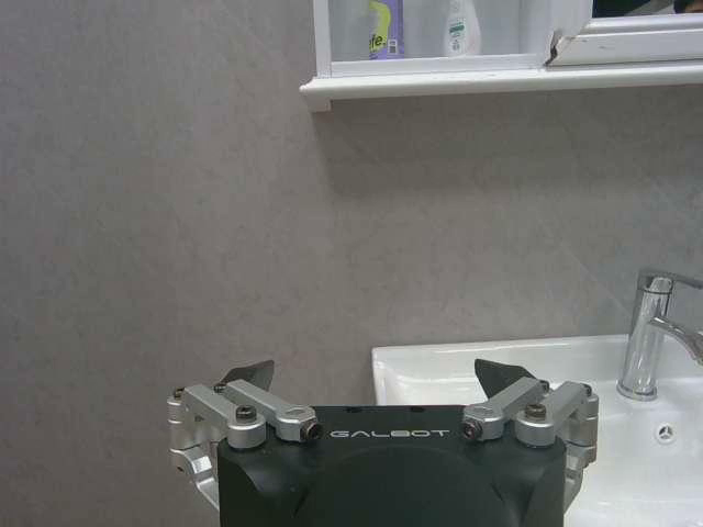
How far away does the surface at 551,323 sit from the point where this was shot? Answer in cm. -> Approximately 69.6cm.
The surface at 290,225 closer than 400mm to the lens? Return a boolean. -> False
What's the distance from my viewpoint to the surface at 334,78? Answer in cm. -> Approximately 52.2cm.
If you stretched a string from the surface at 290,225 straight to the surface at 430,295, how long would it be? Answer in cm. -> Approximately 24.4cm.
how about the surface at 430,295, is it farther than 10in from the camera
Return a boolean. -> True
